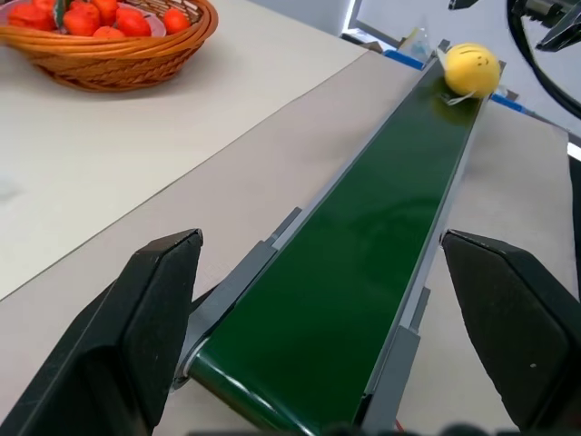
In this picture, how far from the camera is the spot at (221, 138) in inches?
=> 14.9 inches
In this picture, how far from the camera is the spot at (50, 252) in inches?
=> 10.0 inches
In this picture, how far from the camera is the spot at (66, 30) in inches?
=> 15.5 inches
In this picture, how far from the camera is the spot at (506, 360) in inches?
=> 2.9 inches
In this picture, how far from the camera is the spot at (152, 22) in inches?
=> 18.2 inches
